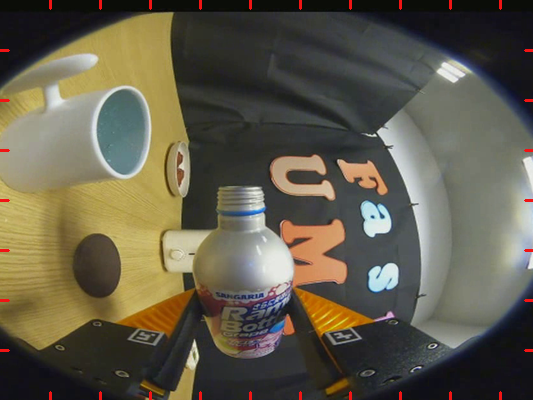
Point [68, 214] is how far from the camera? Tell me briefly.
About 13 cm from the camera.

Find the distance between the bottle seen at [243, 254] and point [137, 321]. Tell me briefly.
About 7 cm, straight-line.

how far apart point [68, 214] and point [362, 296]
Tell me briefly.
Close to 100 cm.

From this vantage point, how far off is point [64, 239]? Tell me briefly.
Approximately 12 cm.

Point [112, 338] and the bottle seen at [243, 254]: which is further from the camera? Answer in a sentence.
The bottle seen at [243, 254] is deeper.

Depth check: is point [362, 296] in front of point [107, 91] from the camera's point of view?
no

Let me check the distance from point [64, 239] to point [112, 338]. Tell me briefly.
Just about 14 cm.

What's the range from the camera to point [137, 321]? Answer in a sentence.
It's roughly 8 cm from the lens.

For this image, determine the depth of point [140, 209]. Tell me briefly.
Roughly 32 cm.

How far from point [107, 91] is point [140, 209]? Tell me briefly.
About 33 cm apart.

